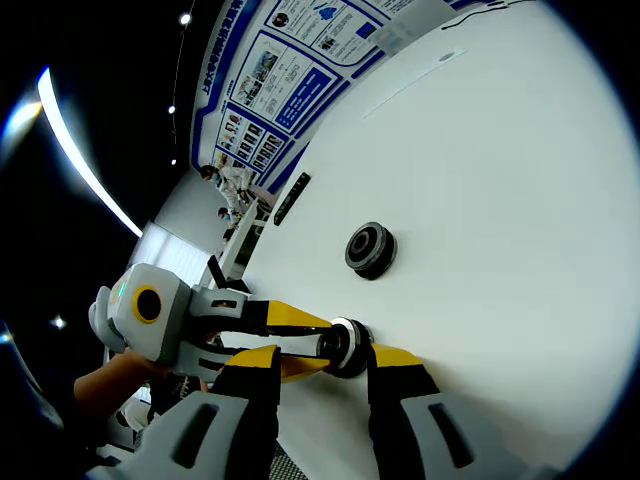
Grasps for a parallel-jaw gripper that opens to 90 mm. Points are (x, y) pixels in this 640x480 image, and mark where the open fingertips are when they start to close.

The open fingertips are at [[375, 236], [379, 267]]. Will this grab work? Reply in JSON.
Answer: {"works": false, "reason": "too_narrow"}

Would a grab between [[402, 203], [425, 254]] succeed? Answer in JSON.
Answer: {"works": false, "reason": "misses"}

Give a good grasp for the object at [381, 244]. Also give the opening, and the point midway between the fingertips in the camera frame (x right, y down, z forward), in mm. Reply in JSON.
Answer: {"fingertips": [[351, 285], [395, 220]], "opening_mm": 66, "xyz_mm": [42, 5, 173]}

